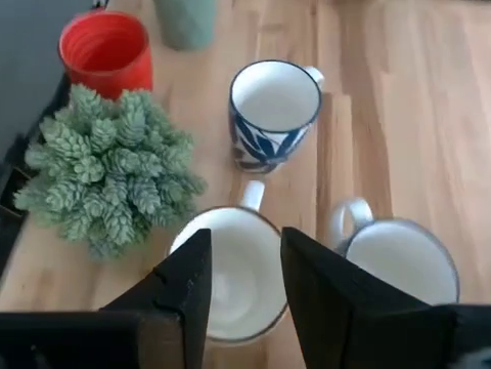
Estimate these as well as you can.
Is the gripper's horizontal pixel coordinate larger or smaller than the blue-patterned mug seen at x=275, y=95's, when x is measured from the right edge of the camera image?
Answer:
Larger
If the wrist camera were remounted upside down, on which side of the blue-patterned mug seen at x=275, y=95 would the gripper show up in its photos, left or right?
Answer:
Right
